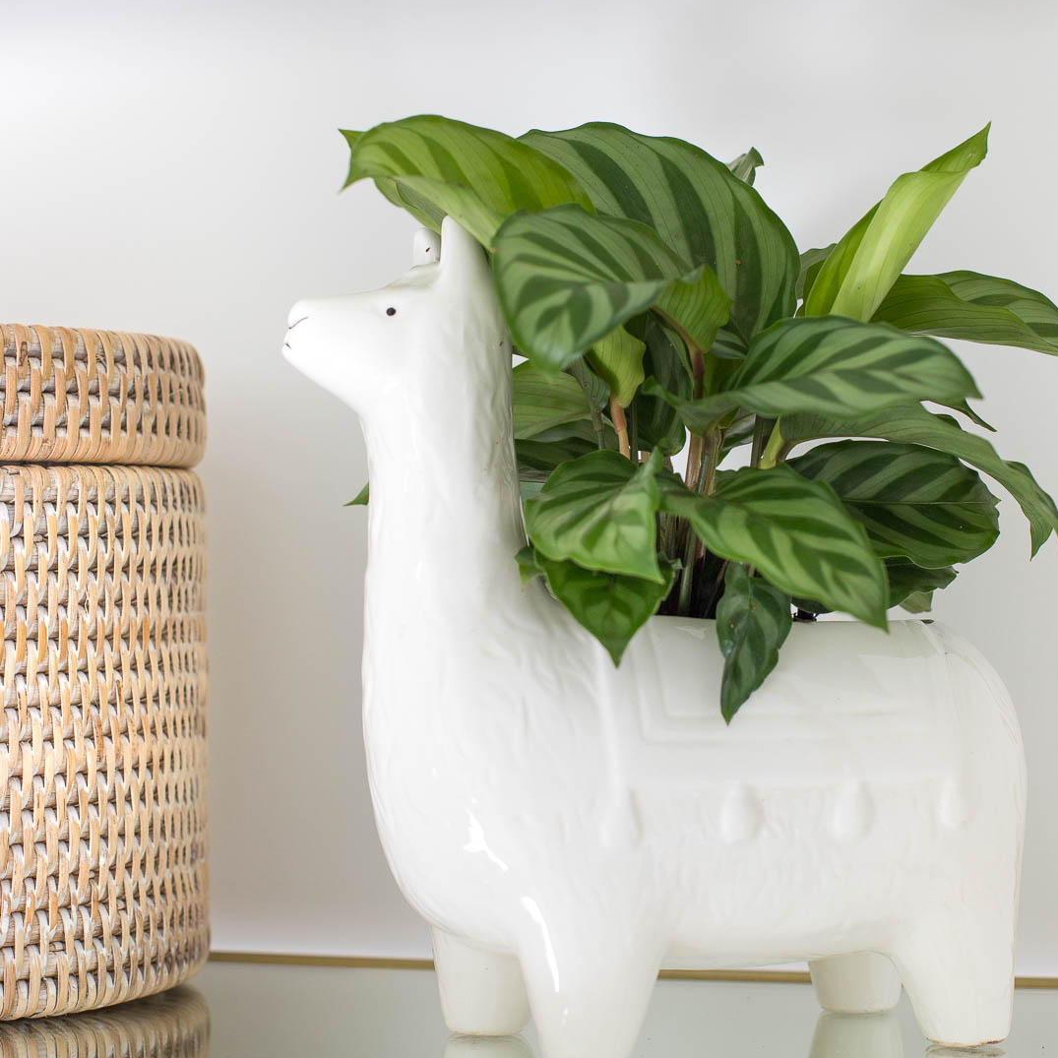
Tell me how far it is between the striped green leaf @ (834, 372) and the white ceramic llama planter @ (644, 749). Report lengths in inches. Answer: Approx. 5.1 in
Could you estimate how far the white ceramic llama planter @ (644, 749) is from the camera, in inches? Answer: Approx. 25.2 in
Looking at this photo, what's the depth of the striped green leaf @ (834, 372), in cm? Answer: Approx. 60.1 cm
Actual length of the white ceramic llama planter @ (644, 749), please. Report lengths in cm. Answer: Approx. 30.1 cm
